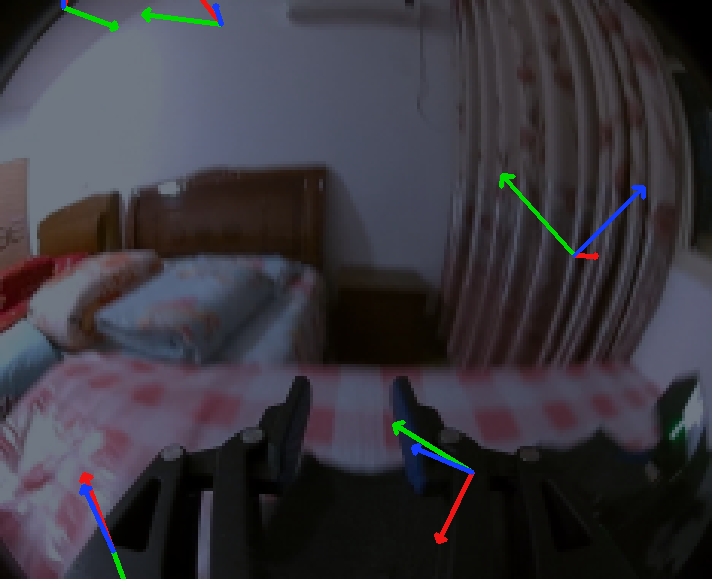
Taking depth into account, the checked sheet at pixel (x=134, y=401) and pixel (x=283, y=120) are 167.4 cm apart.
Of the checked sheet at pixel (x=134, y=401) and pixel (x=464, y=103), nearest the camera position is the checked sheet at pixel (x=134, y=401).
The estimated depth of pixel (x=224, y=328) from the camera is 76.2 cm.
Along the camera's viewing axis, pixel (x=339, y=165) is 146.2 cm out.
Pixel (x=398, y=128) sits 134.3 cm from the camera.
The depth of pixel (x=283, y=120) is 134.2 cm.
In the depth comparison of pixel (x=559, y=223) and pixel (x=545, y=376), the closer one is pixel (x=545, y=376).
